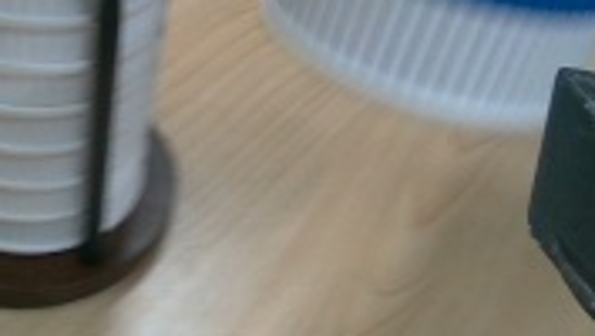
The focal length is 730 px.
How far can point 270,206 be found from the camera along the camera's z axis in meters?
0.29

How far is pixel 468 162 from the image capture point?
339 mm

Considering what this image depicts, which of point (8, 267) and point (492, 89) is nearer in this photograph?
point (492, 89)

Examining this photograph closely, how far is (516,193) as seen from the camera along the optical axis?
0.33 m

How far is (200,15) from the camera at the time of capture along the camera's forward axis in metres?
0.37

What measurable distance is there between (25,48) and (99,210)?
2.38 inches

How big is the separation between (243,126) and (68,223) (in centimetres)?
11.1

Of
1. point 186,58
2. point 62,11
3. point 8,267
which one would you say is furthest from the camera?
point 186,58

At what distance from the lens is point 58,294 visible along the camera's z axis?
0.750 ft

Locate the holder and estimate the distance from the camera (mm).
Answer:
(105, 89), 185 mm

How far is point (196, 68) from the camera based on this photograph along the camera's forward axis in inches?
13.36

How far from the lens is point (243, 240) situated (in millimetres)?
274

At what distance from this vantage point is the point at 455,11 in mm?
143

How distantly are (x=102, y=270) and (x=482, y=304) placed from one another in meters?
0.14

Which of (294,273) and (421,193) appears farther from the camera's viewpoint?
(421,193)

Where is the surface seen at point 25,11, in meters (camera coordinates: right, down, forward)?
(-0.067, -0.038, 0.169)

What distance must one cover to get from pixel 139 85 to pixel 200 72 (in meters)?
0.13

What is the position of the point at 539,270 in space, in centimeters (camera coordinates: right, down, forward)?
(9.2, 3.9, 30.1)
